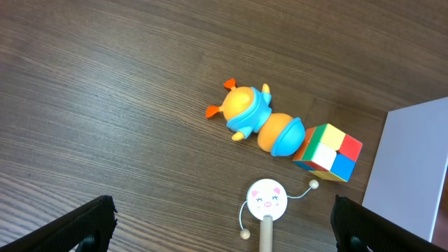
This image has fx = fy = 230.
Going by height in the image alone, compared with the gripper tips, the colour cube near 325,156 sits higher.
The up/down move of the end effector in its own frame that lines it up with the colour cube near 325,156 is 6.9 centimeters down.
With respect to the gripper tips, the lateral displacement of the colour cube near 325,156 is 11.3 centimeters to the right.
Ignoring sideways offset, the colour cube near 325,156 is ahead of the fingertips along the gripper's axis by 14.2 centimeters.
